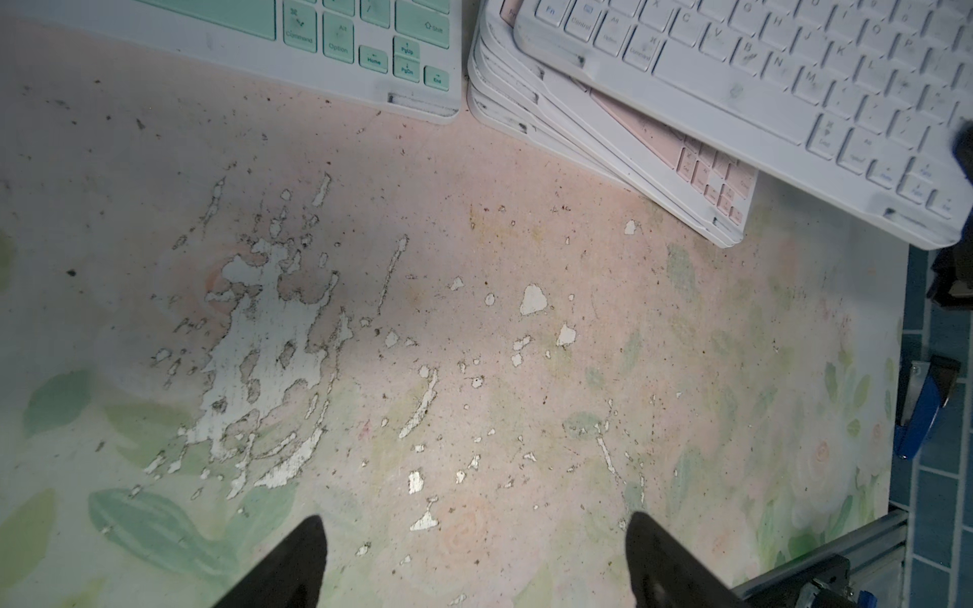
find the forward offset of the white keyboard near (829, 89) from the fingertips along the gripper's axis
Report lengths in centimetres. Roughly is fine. 17 cm more.
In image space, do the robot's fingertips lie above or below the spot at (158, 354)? In the picture, the robot's fingertips are below the spot at (158, 354).
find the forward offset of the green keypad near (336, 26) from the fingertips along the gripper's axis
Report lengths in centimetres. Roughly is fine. 14 cm more.
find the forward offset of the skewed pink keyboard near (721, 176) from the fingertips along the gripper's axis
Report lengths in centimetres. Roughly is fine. 20 cm more.
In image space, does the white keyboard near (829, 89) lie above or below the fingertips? In the photo, the white keyboard near (829, 89) is above the fingertips.
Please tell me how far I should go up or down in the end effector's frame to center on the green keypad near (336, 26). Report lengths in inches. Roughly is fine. Shift 5 in up.
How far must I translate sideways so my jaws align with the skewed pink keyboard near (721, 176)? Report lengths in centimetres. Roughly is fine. It's 18 cm right.
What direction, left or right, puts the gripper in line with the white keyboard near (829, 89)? The answer is right.
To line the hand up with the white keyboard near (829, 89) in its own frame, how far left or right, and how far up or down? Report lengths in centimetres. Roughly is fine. Move 20 cm right and 11 cm up.
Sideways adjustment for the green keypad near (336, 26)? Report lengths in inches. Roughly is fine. 3 in left, approximately.
